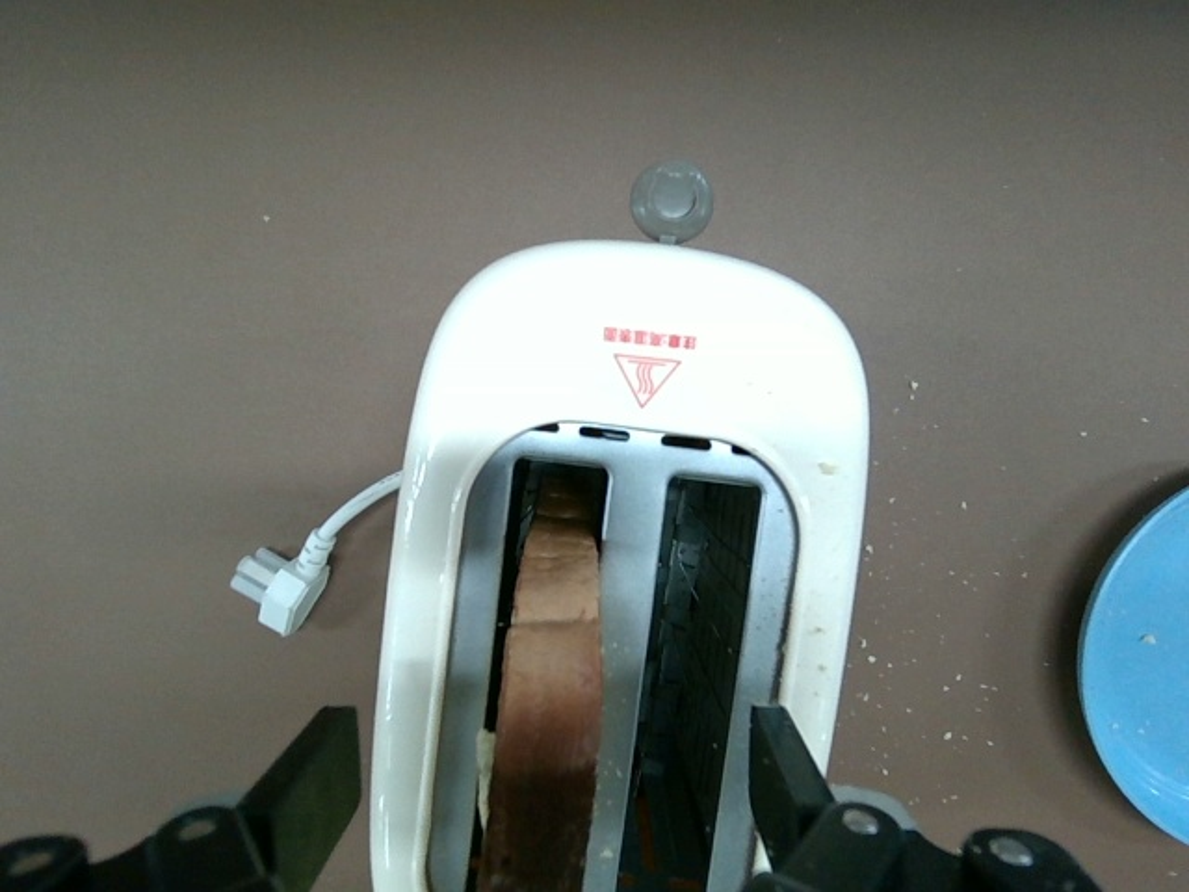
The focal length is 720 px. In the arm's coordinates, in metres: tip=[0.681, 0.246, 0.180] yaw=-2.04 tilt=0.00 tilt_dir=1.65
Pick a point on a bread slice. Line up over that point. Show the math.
Bread slice: pixel (550, 716)
Going straight down, the gripper lands at: (555, 726)
Gap right in the picture ≈ 0.001 m
Gap up in the picture ≈ 0.020 m
Picture right, in the arm's axes = (cos(yaw), sin(yaw)) = (cos(-2.04), sin(-2.04)) = (-0.452, -0.892)
Picture up, in the arm's axes = (-sin(yaw), cos(yaw)) = (0.892, -0.452)
Move = gap right · picture right + gap up · picture up = 0.001 · (-0.452, -0.892) + 0.020 · (0.892, -0.452) = (0.017, -0.010) m
Target = tip + move = (0.681, 0.246) + (0.017, -0.010) = (0.698, 0.236) m
Length of the move = √(0.017² + (-0.010)²) = 0.01972 m
Lined up before moving (within 0.02 m)? 0.01972 < 0.02, so yes
